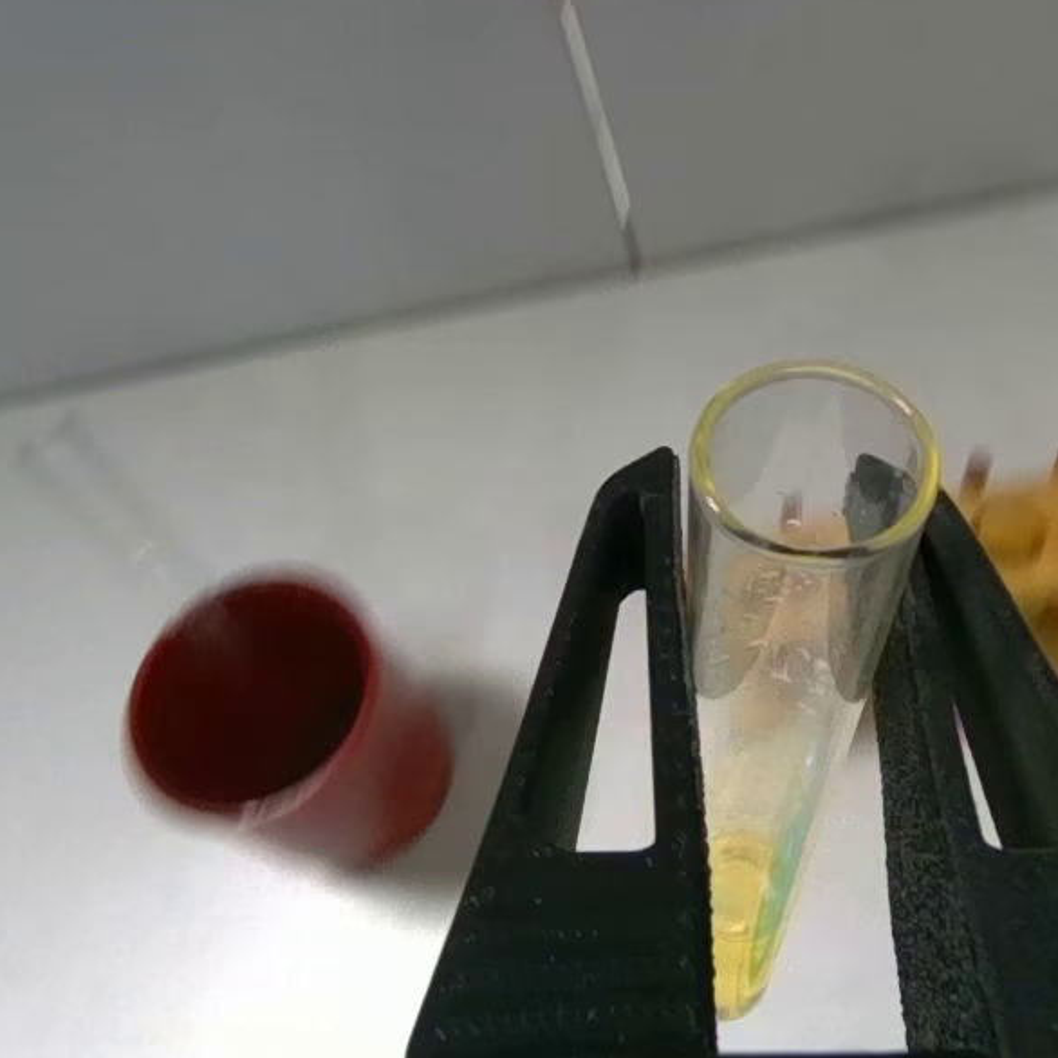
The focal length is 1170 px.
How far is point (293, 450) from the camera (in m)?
0.52
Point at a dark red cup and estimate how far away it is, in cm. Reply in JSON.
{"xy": [289, 741], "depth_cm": 42.7}
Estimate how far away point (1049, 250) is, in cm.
50.1
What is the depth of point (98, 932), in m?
0.42
